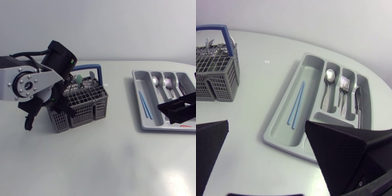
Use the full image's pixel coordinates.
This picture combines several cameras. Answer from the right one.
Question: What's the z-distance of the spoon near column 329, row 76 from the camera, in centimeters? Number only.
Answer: 44.3

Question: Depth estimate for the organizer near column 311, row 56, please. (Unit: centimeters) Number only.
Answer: 45.6

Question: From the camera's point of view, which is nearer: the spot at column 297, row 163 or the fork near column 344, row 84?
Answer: spot at column 297, row 163

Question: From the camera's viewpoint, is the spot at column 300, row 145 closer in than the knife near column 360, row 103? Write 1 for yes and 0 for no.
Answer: 1

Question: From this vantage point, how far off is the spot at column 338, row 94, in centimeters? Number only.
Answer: 42.1

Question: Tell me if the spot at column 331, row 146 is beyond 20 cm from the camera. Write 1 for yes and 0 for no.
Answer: 0

